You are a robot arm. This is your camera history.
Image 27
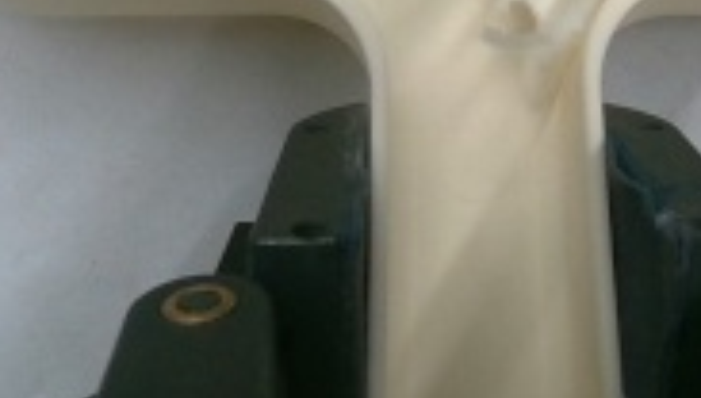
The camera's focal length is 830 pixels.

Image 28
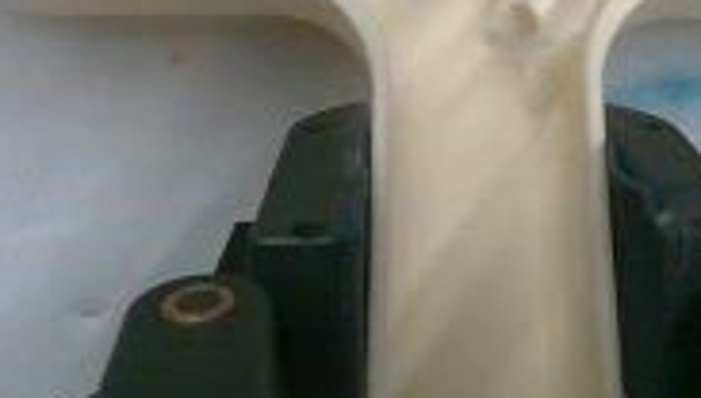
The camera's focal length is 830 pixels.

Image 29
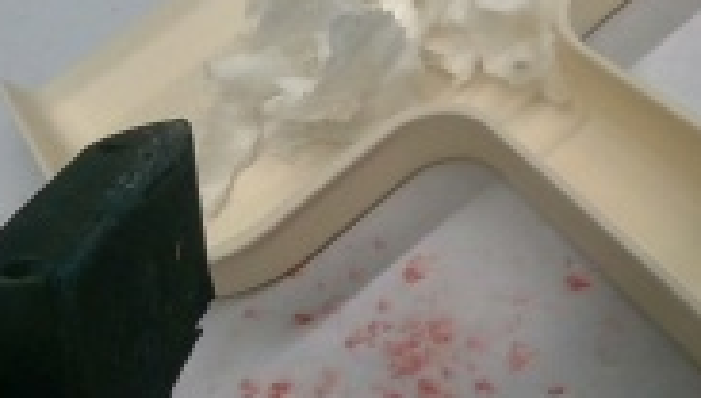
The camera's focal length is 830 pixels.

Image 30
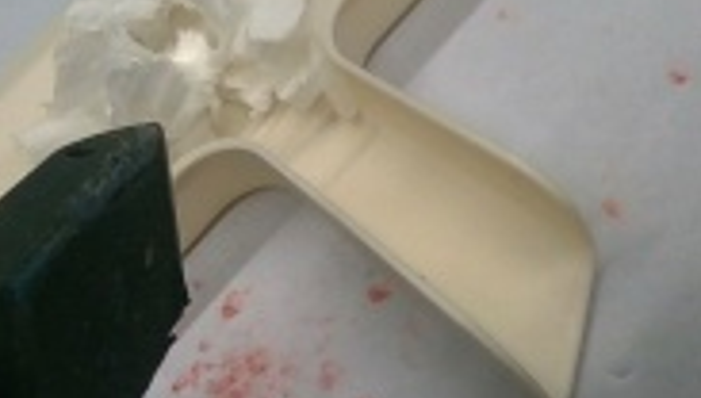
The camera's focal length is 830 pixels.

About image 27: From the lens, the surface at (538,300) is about 98 mm away.
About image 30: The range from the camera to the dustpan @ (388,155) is 172 mm.
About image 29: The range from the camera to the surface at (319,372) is 163 mm.
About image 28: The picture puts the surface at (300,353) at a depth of 75 mm.
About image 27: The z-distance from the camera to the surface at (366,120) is 96 mm.
